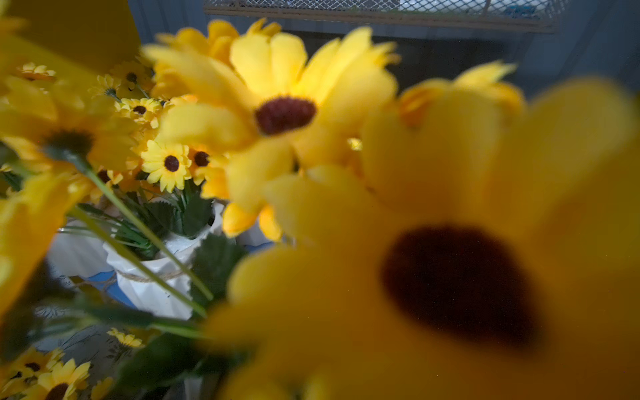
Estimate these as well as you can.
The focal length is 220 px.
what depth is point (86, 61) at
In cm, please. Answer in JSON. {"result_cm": 25.7}
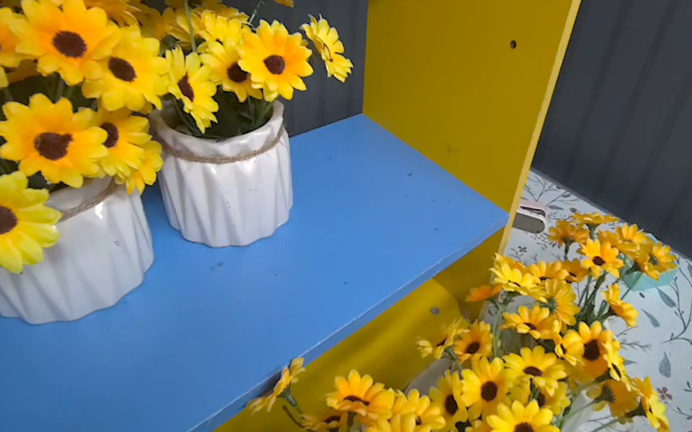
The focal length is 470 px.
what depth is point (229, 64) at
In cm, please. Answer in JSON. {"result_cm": 28.2}
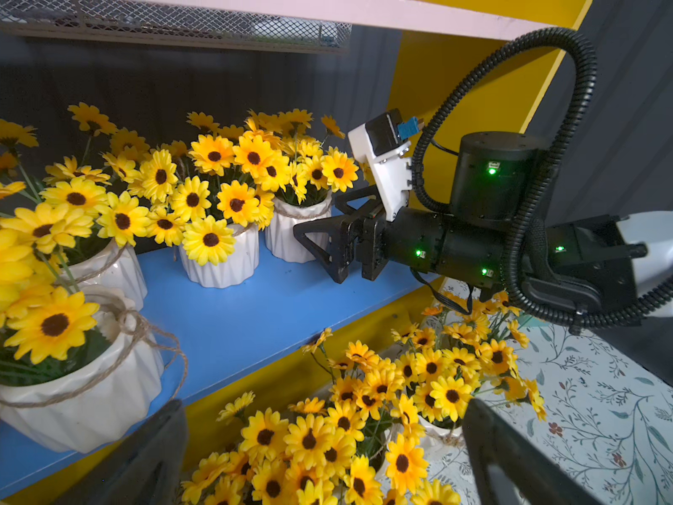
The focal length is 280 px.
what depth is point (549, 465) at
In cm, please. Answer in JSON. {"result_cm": 6.7}
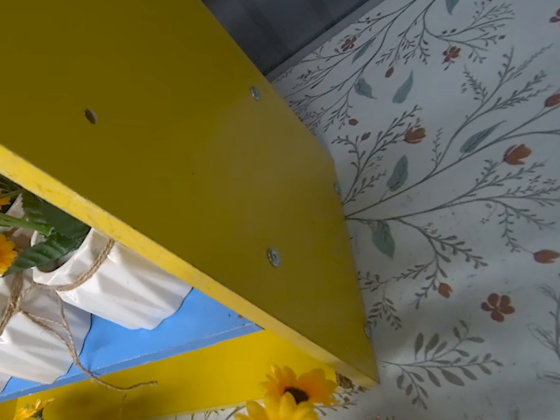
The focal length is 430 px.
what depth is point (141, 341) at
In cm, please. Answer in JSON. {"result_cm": 27.6}
